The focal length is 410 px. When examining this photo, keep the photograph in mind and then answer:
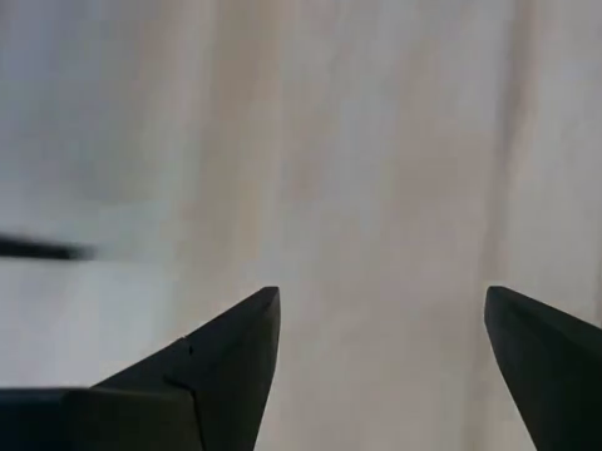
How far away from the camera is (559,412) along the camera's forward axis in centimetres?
7.0

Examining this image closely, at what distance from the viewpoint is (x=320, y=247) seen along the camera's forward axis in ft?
0.756

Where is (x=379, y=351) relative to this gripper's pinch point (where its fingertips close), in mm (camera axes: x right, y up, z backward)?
(19, -45, -99)

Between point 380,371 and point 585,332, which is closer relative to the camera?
point 585,332

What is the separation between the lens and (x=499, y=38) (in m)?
0.195

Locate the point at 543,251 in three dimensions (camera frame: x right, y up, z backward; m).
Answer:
(0.111, -0.012, -0.174)

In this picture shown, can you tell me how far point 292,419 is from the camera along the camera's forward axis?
22.6 cm

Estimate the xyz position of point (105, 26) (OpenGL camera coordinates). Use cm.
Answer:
(-16.0, 16.4, -35.3)

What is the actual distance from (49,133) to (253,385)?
1.213 feet

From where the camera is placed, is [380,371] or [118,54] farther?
[118,54]

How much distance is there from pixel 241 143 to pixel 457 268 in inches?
6.13

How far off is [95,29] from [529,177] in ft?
1.181

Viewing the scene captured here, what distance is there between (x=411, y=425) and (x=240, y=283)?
0.415 feet

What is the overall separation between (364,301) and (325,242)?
40 millimetres

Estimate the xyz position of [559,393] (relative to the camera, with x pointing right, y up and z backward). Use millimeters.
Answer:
(48, -32, -70)

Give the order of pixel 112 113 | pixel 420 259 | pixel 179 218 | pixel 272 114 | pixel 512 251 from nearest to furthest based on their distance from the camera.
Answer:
pixel 512 251, pixel 420 259, pixel 272 114, pixel 179 218, pixel 112 113

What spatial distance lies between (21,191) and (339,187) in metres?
0.306

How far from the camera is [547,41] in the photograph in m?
0.184

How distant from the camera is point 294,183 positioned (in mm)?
244

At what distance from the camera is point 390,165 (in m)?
0.216

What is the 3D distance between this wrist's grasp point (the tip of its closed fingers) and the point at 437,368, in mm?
107

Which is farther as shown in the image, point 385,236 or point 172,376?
point 385,236

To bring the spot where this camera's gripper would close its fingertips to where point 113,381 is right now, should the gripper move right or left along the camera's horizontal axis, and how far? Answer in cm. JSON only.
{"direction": "left", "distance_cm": 4.9}

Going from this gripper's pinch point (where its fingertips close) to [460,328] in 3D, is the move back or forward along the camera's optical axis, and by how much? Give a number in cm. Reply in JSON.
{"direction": "forward", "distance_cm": 8.0}

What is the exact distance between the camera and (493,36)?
19.7 centimetres

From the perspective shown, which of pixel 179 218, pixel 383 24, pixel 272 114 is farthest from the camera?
pixel 179 218

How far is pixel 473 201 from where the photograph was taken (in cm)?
19.2
